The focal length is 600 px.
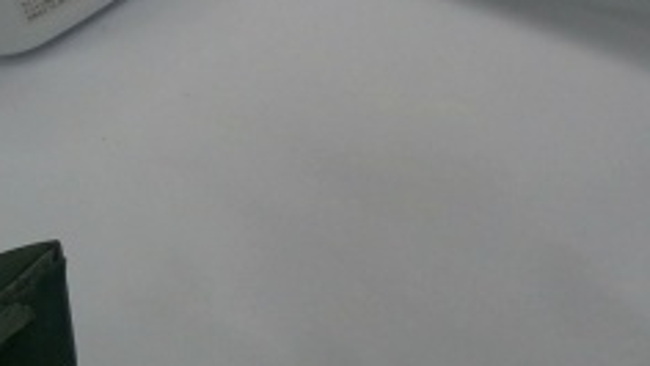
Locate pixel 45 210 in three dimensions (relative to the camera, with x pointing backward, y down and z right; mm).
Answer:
(-175, 8, -83)

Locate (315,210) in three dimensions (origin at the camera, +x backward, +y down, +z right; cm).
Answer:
(-17.1, 0.8, -0.3)

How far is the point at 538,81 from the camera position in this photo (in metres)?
0.202

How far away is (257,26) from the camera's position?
22.9 cm

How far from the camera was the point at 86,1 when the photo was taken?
0.741 ft

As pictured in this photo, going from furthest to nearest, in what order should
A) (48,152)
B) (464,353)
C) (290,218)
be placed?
(48,152) > (290,218) > (464,353)

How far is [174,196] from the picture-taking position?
0.580 feet

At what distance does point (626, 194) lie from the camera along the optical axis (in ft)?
0.559

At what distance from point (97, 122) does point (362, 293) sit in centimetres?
10.8

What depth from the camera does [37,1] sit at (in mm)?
211

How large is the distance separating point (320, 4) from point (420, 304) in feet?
0.435

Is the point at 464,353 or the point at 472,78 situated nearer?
the point at 464,353

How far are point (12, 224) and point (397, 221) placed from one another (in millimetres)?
112

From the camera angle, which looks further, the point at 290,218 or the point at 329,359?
the point at 290,218

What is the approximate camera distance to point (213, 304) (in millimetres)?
153

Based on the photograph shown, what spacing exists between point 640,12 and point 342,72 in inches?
4.37

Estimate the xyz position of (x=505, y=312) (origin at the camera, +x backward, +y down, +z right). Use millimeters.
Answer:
(-149, 33, 45)

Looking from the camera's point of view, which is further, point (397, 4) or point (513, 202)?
point (397, 4)

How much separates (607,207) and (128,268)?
0.438ft

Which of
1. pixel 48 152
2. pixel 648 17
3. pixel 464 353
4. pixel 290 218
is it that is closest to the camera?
pixel 464 353

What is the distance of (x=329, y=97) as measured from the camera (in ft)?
0.661

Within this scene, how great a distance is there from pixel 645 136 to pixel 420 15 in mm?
90

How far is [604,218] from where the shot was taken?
0.165 metres
